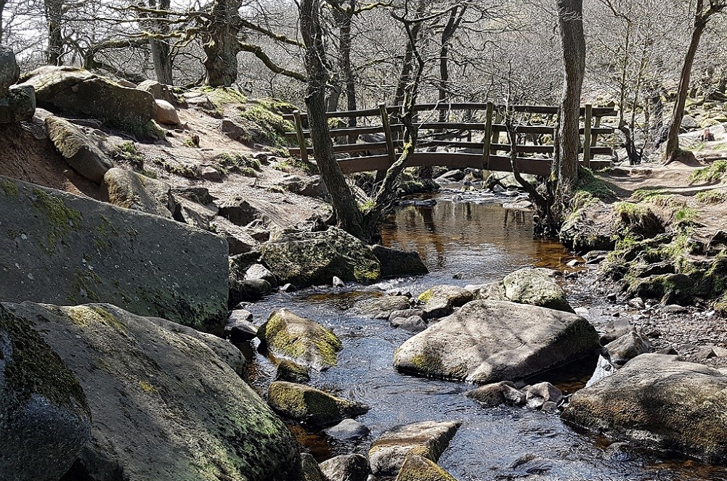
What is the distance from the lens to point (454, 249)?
1449 cm

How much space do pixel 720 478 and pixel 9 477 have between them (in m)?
4.53

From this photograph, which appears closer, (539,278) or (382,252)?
(539,278)

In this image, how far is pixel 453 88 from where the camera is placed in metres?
15.1

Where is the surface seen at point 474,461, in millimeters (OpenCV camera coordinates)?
(836, 1669, 5699)

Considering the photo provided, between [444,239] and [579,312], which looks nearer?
[579,312]

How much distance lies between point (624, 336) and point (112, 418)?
5637 mm

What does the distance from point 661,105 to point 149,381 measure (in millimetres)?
29853

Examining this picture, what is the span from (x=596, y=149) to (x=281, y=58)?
28.4 m

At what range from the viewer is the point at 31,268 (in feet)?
21.9

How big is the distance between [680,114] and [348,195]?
8478 mm

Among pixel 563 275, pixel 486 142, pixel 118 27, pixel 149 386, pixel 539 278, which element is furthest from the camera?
pixel 486 142

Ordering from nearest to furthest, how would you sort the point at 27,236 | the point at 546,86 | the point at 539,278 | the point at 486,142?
the point at 27,236
the point at 539,278
the point at 486,142
the point at 546,86

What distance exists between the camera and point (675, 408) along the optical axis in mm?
5827

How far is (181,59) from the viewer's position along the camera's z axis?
3775 centimetres

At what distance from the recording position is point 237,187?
51.1 ft

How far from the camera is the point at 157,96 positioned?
17.8 meters

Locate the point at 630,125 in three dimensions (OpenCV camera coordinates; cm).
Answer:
(814, -352, 2315)

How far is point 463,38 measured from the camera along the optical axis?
29222mm

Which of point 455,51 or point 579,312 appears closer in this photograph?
point 579,312

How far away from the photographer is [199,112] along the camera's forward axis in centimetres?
1892

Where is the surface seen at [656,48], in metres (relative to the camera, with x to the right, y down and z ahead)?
(10.63, -6.98, 27.59)

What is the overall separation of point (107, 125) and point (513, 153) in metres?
7.87
